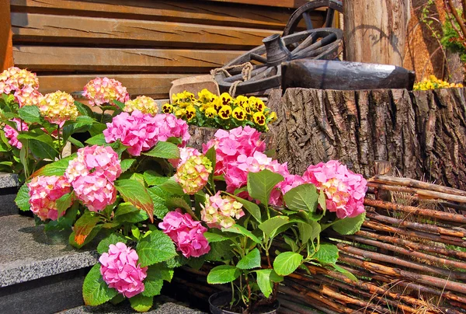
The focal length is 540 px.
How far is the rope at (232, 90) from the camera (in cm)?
455.9
